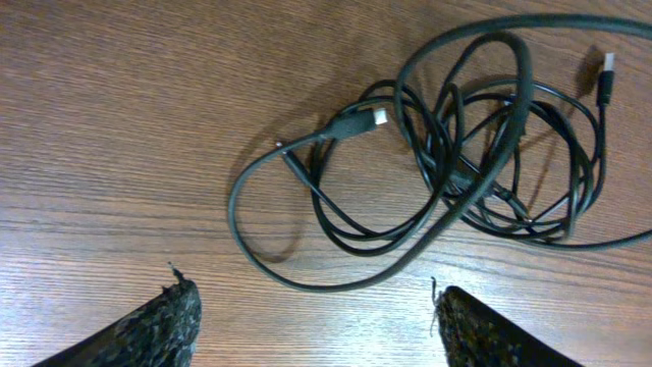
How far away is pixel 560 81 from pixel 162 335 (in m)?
0.271

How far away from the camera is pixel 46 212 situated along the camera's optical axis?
0.564ft

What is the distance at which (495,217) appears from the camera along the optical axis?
234 mm

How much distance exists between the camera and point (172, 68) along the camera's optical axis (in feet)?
0.564

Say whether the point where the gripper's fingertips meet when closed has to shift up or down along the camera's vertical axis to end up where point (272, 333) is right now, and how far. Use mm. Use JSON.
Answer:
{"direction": "down", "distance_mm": 64}

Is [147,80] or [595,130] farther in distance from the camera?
[595,130]

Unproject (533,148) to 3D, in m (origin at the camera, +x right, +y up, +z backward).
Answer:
(0.146, 0.025, -0.232)

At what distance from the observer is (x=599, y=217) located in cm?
25.8

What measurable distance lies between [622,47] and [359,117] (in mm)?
203

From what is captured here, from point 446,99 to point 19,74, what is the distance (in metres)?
0.229

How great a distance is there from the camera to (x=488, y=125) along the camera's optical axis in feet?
0.721

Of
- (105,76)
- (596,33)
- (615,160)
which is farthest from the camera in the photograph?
(615,160)

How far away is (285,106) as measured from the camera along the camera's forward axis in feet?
0.619

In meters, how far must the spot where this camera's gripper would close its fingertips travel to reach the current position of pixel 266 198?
0.110

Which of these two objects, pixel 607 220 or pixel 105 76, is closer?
pixel 105 76

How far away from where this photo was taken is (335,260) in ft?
0.704

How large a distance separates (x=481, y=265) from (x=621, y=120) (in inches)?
5.95

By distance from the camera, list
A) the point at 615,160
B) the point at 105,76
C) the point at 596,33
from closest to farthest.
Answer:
the point at 105,76 < the point at 596,33 < the point at 615,160

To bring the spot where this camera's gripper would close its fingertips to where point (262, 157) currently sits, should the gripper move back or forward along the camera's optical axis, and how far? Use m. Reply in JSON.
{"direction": "forward", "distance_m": 0.094}

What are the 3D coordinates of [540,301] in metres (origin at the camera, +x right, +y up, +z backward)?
(0.171, -0.094, -0.262)

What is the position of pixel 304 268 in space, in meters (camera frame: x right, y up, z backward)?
(-0.014, -0.054, -0.211)

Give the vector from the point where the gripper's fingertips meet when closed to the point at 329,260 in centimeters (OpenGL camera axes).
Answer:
(0.3, -1.6, -11.9)

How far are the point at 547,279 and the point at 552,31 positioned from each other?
0.184 metres

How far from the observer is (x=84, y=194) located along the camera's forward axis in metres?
0.174

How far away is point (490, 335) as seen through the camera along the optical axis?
0.074m

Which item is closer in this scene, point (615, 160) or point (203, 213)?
point (203, 213)

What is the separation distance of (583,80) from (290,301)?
25.2 centimetres
